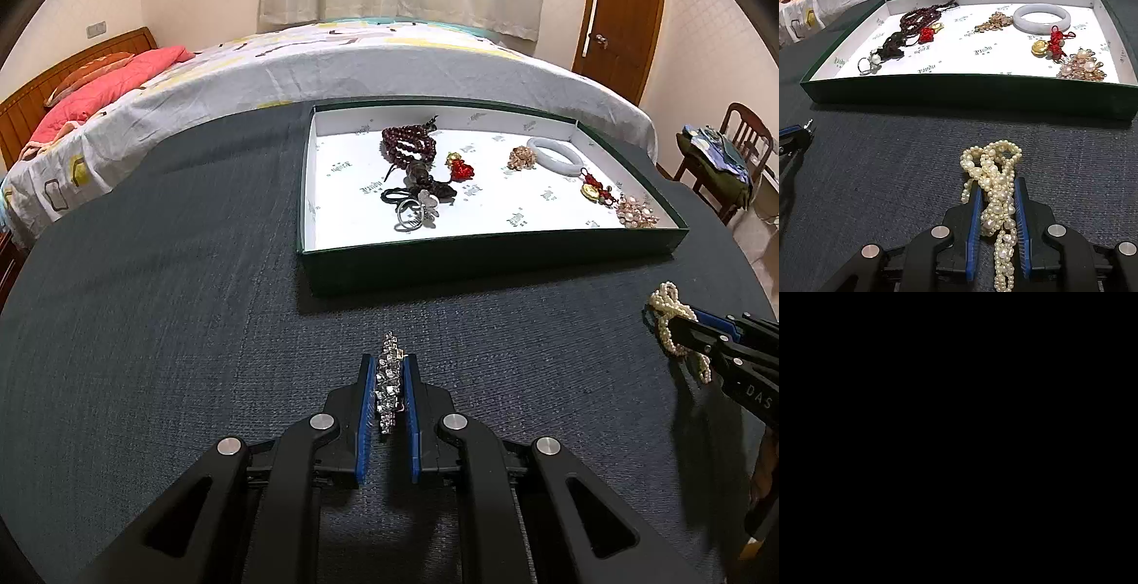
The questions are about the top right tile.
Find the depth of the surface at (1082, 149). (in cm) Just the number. 13.4
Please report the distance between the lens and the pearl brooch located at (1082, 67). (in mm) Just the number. 151
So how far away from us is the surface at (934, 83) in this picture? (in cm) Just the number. 15.7
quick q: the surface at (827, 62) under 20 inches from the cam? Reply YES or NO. YES.
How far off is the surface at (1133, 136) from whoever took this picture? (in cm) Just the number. 12.8
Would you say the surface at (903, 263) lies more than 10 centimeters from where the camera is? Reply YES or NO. NO.
